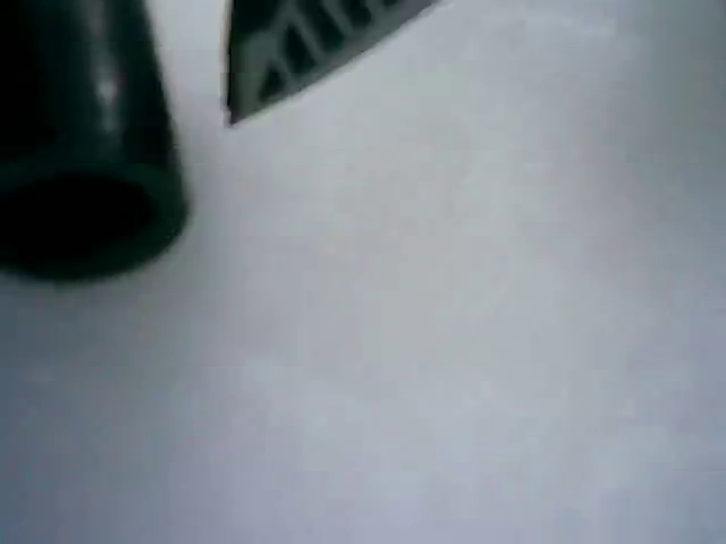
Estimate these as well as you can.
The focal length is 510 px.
Measured from the camera, the surface at [259, 124] is 12.2cm away.
The scene depth at the surface at [258, 132] is 12.3cm.
From the surface at [258, 132] to the surface at [259, 124] it is 0.2cm.
